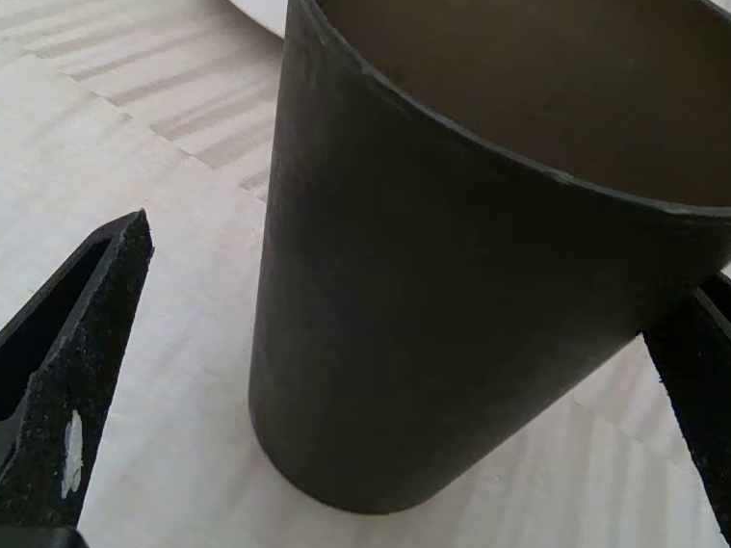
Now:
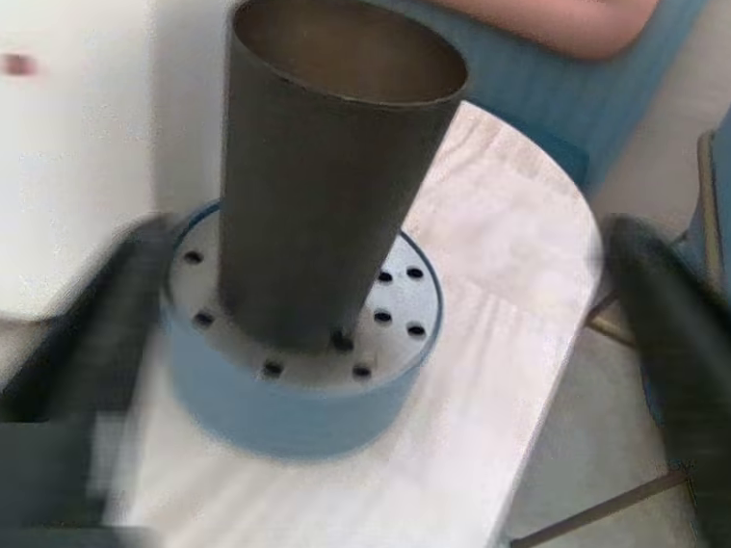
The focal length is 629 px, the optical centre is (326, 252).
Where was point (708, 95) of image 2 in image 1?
out of view
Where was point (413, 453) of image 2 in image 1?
out of view
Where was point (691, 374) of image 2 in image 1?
on the gripper
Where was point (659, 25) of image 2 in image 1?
out of view
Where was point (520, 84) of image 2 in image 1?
out of view
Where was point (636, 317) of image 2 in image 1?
on the gripper
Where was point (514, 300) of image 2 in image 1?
out of view
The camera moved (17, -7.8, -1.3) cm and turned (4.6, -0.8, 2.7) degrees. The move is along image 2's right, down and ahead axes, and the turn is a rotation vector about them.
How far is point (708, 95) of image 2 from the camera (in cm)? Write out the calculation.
Same point in image 1: out of view, so can't triangulate
Depth ≈ 110.5 cm
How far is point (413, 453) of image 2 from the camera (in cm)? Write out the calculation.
Same point in image 1: out of view, so can't triangulate
Depth ≈ 28.8 cm
